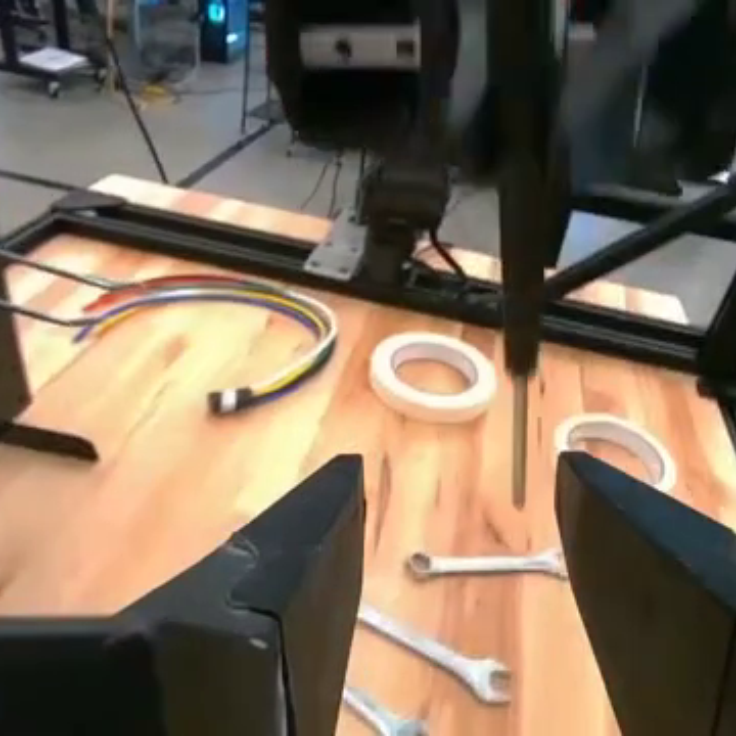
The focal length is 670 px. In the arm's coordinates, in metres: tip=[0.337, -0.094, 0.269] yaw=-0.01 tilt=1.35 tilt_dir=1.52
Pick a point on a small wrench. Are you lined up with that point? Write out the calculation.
Small wrench: pixel (426, 565)
Where the gripper would land if lowered straight down: below the picture
Gap right in the picture ≈ 0.053 m
Gap up in the picture ≈ 0.220 m
Picture right, in the arm's axes = (cos(yaw), sin(yaw)) = (cos(-0.01), sin(-0.01)) = (1.000, -0.010)
Picture up, in the arm's axes = (-sin(yaw), cos(yaw)) = (0.010, 1.000)
Move = gap right × picture right + gap up × picture up = 0.053 × (1.000, -0.010) + 0.220 × (0.010, 1.000) = (0.055, 0.219) m
Goal = tip + move = (0.337, -0.094) + (0.055, 0.219) = (0.392, 0.125) m
Distance to move = √(0.055² + 0.219²) = 0.226 m
Lined up (within 0.02 m)? 0.226 ≥ 0.02, so no
